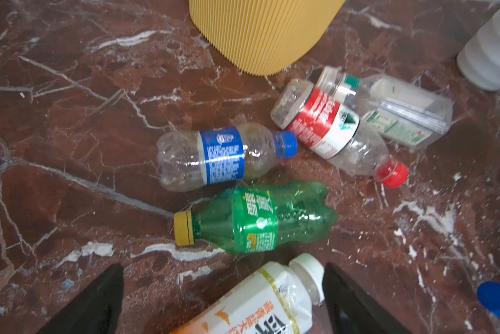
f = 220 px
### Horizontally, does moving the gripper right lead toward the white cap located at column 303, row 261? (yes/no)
yes

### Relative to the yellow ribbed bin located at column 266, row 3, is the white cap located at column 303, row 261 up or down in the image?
down

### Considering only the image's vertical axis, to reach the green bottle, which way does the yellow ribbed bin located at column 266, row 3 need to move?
down

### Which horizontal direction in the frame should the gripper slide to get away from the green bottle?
left

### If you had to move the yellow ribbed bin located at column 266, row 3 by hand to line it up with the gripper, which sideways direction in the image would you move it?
left

